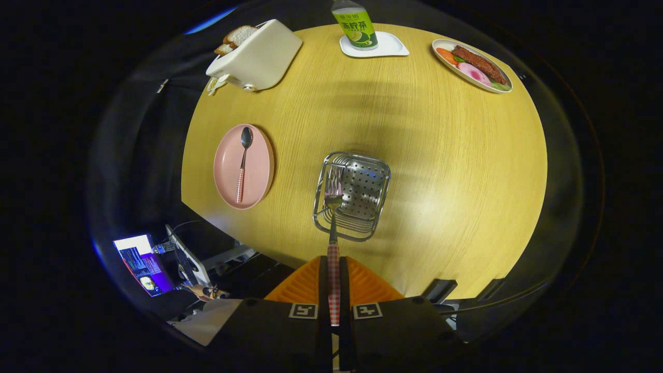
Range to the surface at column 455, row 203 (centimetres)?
22.0 cm.
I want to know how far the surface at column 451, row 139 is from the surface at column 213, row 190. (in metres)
0.594 m.
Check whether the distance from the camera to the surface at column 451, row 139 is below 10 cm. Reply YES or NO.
NO.
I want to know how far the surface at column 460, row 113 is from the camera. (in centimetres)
19.4 cm.
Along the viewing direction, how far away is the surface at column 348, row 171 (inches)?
10.3 in.
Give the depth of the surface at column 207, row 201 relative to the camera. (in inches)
17.1 in.
